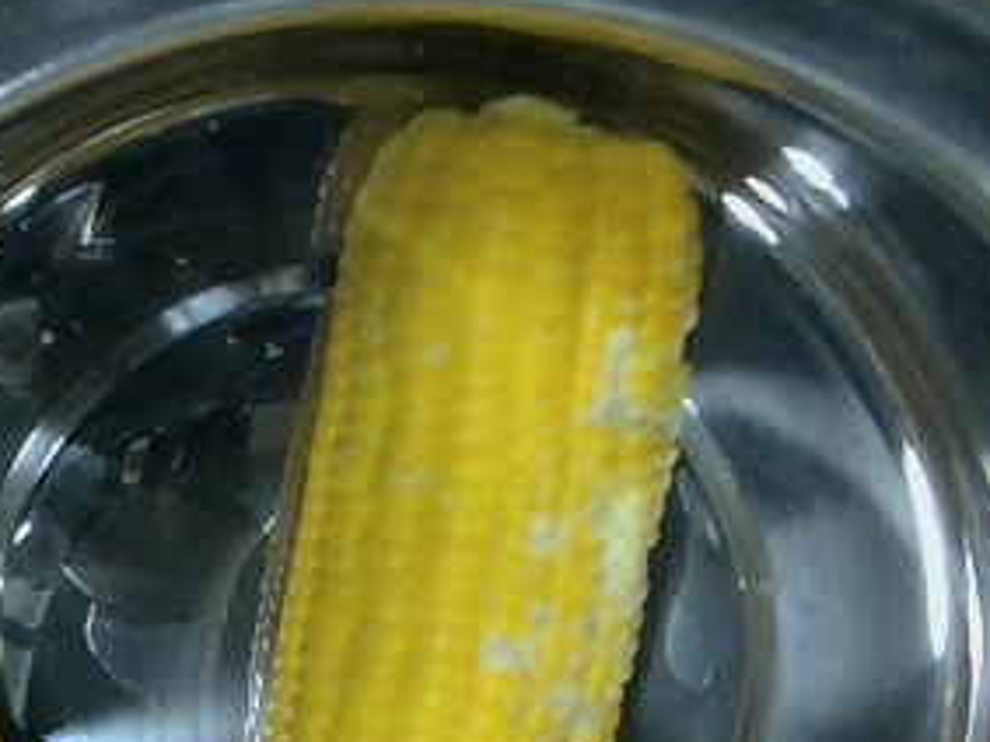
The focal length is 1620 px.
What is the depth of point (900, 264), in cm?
21.6
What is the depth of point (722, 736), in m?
0.273
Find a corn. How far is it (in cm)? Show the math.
Position in the image: (501, 379)
Edge pixels: (289, 580), (629, 644)
Span in pixels = sqrt((629 - 289)^2 + (644 - 580)^2) = 346 px
True span: about 4.8 cm
Distance from the camera = focal length * true span / span in pixels = 1620 * 4.8 / 346 = 22.5 cm
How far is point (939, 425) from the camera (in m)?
0.235
